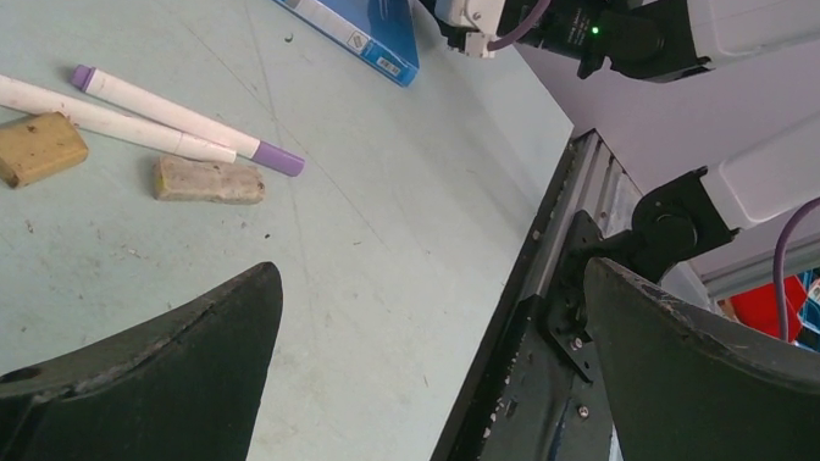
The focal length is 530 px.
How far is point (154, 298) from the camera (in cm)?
23.1
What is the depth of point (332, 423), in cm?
26.5
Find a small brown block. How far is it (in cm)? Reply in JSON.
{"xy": [29, 150], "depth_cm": 21.2}
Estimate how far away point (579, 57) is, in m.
0.459
